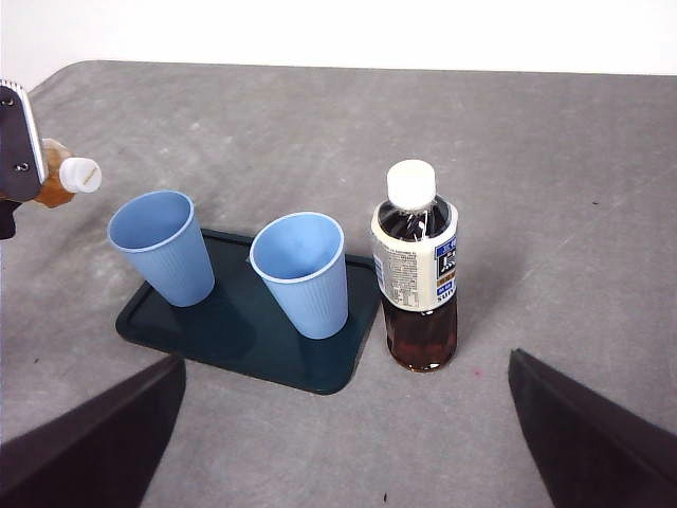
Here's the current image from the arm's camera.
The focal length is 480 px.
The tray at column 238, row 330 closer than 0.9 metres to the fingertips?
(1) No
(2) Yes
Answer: 2
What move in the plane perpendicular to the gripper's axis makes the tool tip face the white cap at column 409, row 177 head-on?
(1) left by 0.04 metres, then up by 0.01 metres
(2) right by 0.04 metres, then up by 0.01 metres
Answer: 2
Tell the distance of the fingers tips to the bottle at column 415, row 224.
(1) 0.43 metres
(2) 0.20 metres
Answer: 2
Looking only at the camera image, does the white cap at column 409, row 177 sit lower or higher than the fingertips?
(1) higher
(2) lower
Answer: 1
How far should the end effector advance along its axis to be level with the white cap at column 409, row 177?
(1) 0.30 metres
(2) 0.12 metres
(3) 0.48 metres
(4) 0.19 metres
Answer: 4
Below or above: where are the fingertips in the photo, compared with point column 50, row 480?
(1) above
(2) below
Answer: 1
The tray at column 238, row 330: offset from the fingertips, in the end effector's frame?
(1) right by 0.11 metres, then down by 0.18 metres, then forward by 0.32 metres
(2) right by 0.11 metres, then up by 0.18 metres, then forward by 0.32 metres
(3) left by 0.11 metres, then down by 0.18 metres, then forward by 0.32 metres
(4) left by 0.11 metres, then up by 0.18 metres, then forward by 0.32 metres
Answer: 3
